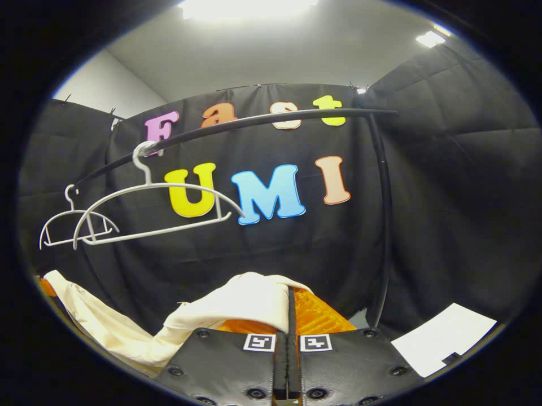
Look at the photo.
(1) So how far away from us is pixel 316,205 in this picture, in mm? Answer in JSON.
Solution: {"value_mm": 974}
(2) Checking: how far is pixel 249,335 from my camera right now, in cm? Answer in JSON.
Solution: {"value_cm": 6.3}
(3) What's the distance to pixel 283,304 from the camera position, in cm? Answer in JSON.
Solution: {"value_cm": 9.7}
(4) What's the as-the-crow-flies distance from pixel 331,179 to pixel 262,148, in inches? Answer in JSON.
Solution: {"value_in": 16.8}
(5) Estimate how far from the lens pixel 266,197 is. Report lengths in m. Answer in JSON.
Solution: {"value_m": 0.933}
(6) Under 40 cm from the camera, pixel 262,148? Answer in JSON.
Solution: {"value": false}
